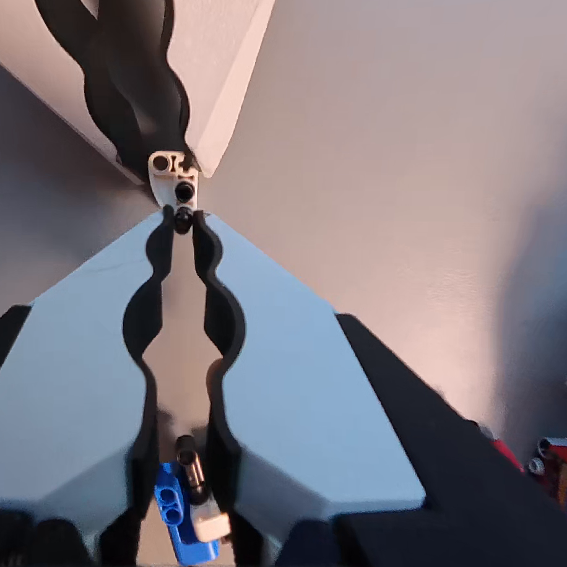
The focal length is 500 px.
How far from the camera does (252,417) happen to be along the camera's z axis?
0.248 ft

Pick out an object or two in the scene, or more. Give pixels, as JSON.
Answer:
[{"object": "black pin", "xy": [181, 220]}]

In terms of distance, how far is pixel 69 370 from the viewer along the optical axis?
0.077 metres

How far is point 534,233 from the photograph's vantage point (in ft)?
0.609

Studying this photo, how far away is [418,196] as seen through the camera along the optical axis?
174 mm

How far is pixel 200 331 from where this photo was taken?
174 millimetres

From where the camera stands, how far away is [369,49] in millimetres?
157

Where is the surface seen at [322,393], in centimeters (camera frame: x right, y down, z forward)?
(0.5, 1.7, 8.2)

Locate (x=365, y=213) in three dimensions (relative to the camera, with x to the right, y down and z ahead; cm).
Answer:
(2.5, -2.3, 17.3)

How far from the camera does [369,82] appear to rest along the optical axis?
16.0 cm

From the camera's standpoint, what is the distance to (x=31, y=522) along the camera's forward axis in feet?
0.192
